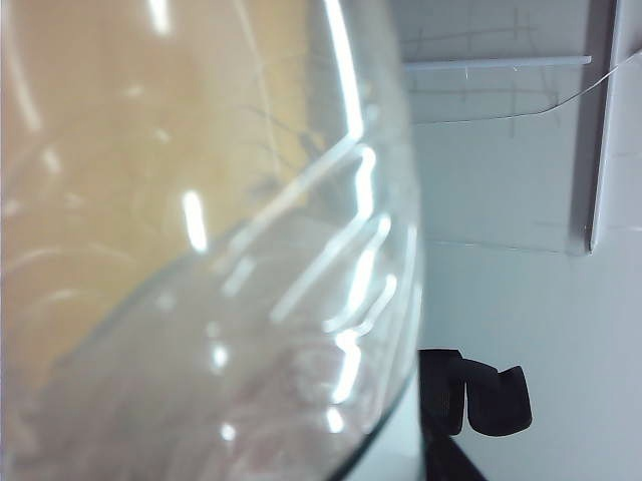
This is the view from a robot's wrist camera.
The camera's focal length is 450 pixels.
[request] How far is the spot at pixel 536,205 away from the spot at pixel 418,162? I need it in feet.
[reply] Approximately 1.4 feet
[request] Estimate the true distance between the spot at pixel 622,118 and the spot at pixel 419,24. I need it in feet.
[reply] Approximately 2.3 feet
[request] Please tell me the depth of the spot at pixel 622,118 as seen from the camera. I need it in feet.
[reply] Approximately 4.6 feet
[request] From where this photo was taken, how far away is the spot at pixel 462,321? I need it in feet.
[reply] Approximately 5.5 feet
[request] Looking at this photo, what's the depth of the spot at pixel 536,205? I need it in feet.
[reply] Approximately 5.1 feet
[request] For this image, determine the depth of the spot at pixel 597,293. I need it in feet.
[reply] Approximately 5.0 feet
